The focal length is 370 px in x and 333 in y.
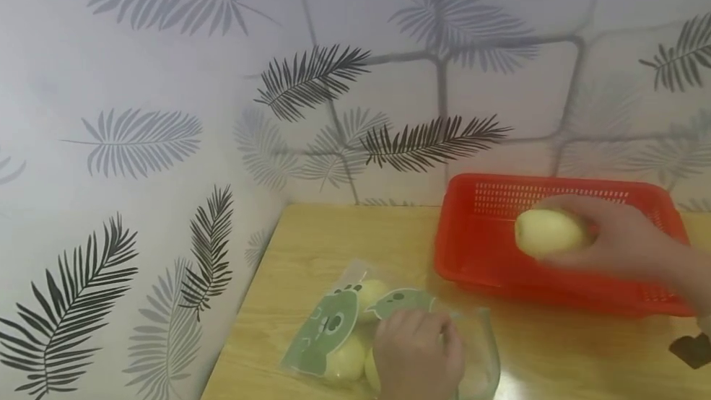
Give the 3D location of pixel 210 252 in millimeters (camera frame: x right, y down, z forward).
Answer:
(-255, 101, 642)

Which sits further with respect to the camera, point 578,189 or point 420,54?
point 578,189

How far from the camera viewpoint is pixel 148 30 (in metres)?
0.475

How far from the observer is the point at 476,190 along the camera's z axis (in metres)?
0.759

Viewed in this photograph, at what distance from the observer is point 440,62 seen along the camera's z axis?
22.70 inches

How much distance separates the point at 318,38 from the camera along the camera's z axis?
57.3 centimetres

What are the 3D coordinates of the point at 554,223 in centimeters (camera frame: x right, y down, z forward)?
(23.6, 3.1, 45.9)

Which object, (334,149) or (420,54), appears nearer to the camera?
(420,54)

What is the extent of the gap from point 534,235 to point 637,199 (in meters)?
0.330

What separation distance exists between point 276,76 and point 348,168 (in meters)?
0.261

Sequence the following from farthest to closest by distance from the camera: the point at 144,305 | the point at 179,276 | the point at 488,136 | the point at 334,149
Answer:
1. the point at 334,149
2. the point at 488,136
3. the point at 179,276
4. the point at 144,305

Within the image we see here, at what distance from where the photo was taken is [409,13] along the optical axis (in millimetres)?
522

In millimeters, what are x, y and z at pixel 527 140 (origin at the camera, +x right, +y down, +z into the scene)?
(308, -119, 689)

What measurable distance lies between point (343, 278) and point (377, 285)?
0.105 m

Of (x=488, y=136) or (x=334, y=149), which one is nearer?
(x=488, y=136)

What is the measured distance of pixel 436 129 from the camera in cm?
67.9

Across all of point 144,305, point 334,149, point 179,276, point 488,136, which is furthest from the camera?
point 334,149

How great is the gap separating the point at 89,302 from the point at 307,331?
35.0cm

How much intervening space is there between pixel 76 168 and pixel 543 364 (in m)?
0.699

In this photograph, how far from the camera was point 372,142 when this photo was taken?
2.364ft

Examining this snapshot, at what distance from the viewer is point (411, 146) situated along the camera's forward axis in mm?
721

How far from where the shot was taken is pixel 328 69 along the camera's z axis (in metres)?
0.603

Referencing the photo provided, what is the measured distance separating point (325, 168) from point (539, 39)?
45.6cm
